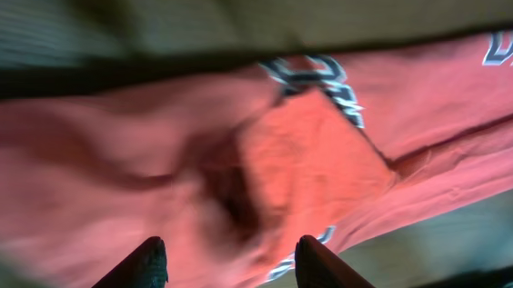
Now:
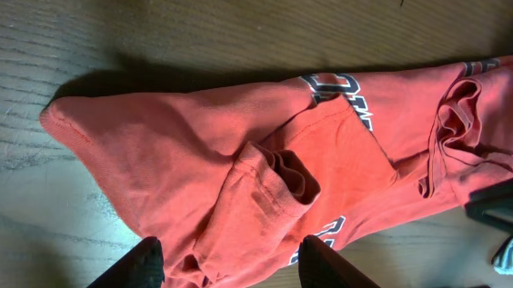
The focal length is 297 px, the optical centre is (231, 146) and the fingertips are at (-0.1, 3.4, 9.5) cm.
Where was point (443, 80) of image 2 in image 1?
[458, 57]
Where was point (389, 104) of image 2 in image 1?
[385, 93]
